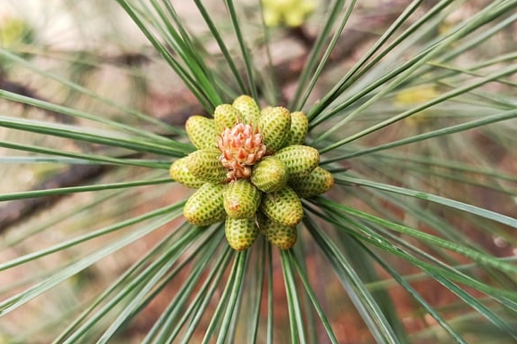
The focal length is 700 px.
- What's the minimum gripper opening that fits around the cluster of pollen cones? Round it.
- 4 cm or so.
- teleop here, will the green pollen cone seen at [274, 127] fit between the pads at 2 cm open? Write 1 for yes and 0 for no.
- 1
